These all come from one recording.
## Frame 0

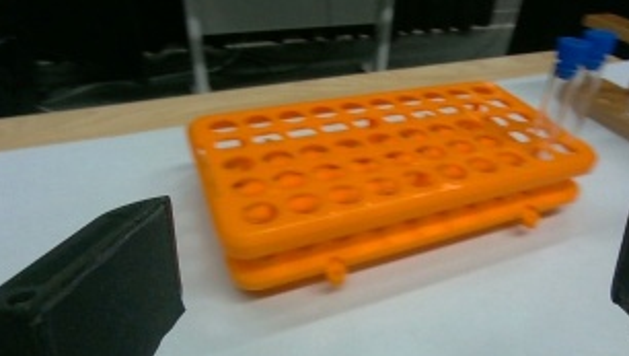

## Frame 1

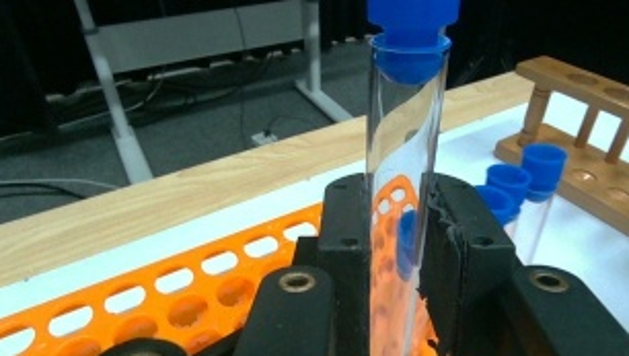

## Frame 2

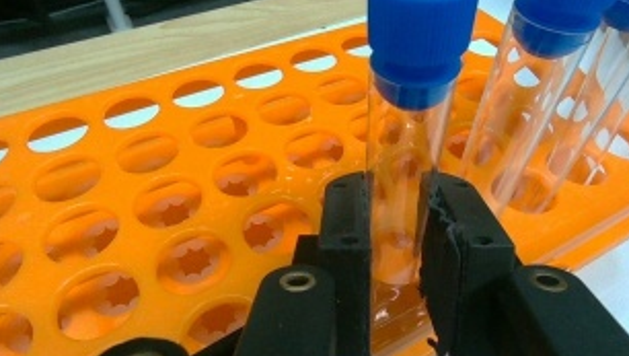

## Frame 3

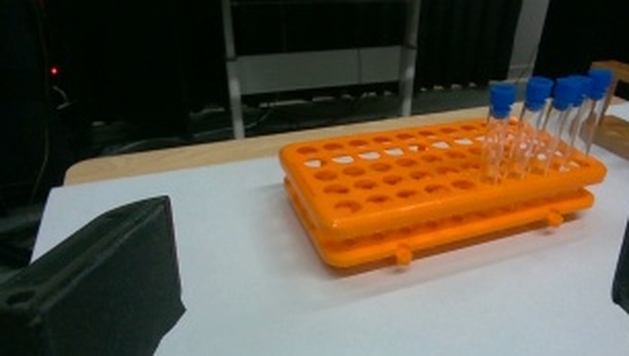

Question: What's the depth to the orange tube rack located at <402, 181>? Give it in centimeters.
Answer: 32.2 centimeters

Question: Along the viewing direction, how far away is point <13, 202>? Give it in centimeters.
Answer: 136.7 centimeters

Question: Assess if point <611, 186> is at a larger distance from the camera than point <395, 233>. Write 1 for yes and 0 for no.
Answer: 1

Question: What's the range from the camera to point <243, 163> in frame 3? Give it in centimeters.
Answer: 45.6 centimeters

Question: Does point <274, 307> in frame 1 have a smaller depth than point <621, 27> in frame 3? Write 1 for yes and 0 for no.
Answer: 1

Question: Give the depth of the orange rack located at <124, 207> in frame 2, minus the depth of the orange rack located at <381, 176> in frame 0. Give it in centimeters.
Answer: -12.5 centimeters

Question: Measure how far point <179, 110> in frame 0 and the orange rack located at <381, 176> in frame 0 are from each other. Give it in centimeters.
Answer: 26.6 centimeters

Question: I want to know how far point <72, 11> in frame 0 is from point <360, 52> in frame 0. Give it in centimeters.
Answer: 123.0 centimeters

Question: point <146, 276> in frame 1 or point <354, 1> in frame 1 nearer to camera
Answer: point <146, 276> in frame 1

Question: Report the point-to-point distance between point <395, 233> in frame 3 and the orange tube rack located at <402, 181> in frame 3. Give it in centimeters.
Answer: 4.1 centimeters

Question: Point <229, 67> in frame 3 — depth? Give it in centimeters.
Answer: 172.1 centimeters

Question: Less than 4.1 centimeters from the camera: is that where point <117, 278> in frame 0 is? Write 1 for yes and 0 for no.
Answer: 0

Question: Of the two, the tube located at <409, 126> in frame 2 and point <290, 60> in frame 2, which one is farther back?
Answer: point <290, 60> in frame 2

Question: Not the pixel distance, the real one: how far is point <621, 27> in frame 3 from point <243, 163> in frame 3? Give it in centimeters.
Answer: 127.4 centimeters

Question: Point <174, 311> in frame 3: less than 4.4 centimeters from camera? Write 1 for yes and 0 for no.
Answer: 0

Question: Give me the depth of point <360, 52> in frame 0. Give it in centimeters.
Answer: 225.1 centimeters

